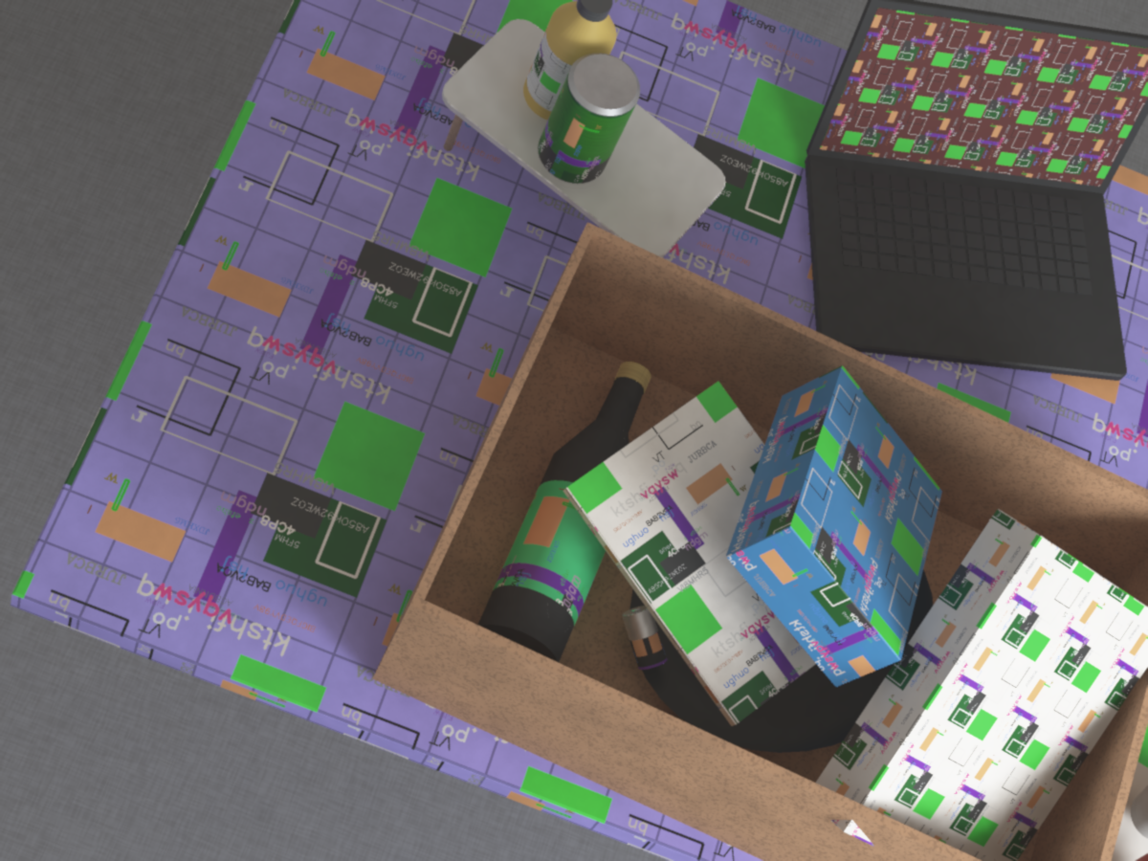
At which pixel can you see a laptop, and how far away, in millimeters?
(974, 188), 2368 millimeters

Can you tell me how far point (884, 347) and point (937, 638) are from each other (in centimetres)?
44.2

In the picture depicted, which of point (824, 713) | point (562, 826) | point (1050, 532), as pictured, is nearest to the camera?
point (824, 713)

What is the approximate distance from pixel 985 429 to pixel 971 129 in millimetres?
396

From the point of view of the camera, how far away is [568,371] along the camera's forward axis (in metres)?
2.168

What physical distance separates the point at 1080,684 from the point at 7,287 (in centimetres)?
163.8

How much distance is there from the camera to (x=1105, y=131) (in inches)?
92.29

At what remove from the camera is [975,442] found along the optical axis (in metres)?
2.089

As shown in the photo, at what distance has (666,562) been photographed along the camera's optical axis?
1972mm

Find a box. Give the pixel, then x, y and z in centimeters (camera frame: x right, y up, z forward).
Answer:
(837, 527), at (21.2, -7.8, 189.3)

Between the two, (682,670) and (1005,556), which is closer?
(1005,556)

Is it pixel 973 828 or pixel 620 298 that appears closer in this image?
pixel 973 828

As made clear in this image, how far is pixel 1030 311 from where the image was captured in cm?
232.0

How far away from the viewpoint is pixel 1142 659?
198.3cm

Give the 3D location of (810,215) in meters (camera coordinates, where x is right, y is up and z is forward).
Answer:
(0.232, 0.211, 2.308)

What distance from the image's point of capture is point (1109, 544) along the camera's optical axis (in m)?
2.146

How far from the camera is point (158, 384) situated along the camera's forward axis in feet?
6.765

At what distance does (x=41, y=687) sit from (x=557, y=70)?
3.711ft

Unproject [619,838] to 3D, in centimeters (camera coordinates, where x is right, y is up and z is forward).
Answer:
(3.9, -34.8, 200.7)
